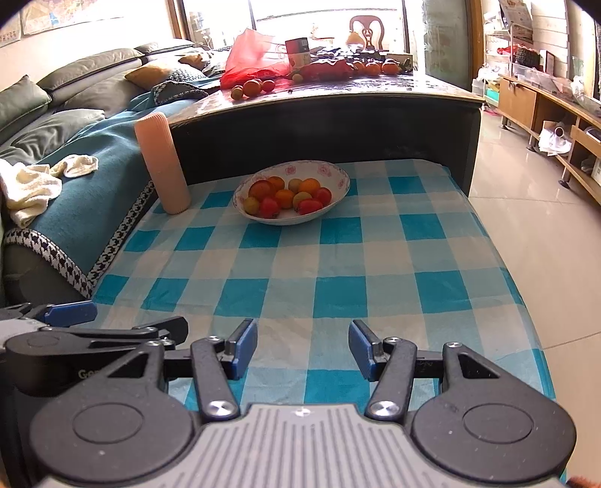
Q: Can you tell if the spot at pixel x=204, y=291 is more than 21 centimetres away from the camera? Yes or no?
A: yes
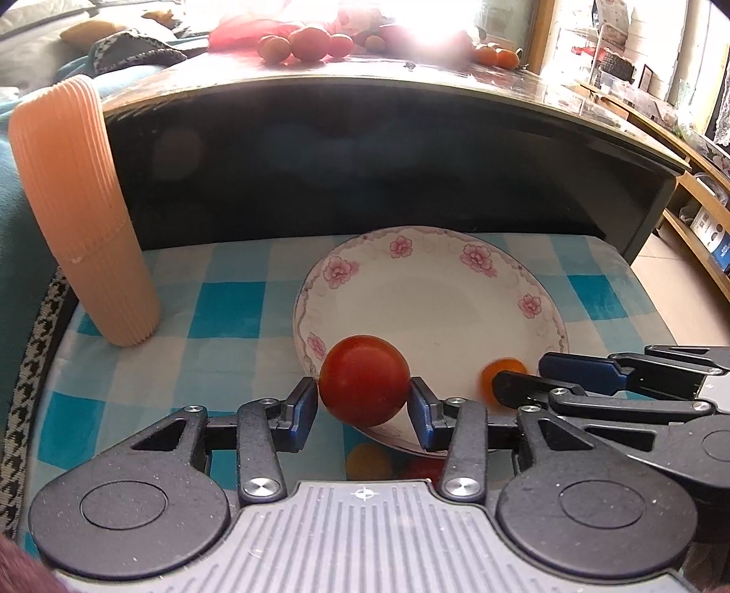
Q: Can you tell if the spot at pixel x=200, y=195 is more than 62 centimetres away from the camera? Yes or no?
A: no
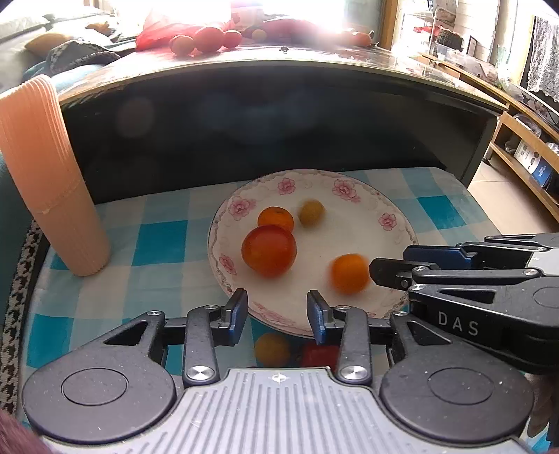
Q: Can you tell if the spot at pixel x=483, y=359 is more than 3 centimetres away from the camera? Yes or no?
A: yes
